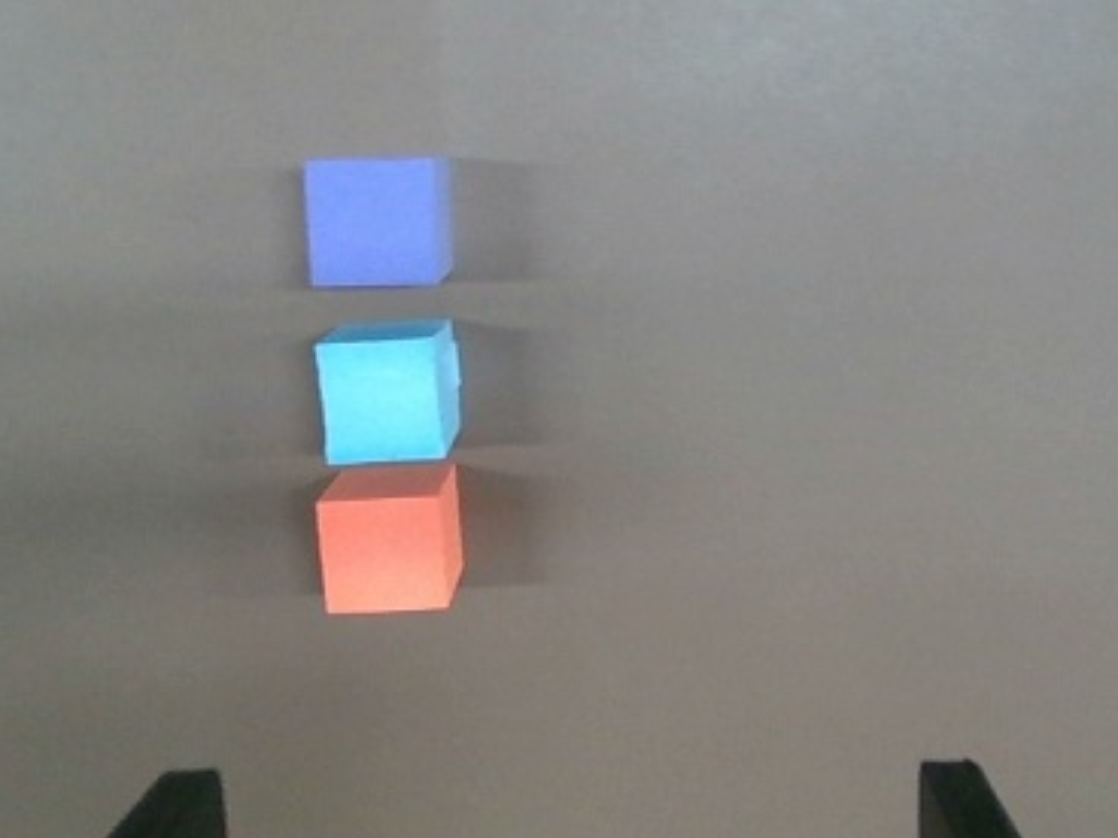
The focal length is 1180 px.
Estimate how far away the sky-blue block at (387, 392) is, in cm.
58.6
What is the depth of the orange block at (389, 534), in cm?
61.4
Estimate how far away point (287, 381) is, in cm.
63.6
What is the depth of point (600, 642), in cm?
67.0
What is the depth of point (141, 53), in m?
0.598
